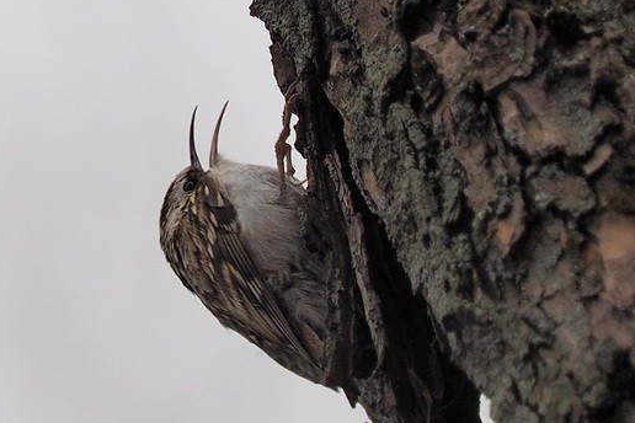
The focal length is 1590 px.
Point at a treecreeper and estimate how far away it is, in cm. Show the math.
Position in the image: (252, 256)
Edge pixels: (191, 121), (351, 401)
Apparent size = √((351 - 191)² + (401 - 121)²) = 322 px
True size ≈ 9.3 cm
Depth = focal length × true size / apparent size = 1590 × 9.3 / 322 = 45.9 cm
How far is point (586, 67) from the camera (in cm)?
27.7
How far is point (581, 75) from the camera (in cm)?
27.7
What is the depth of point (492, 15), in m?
0.29
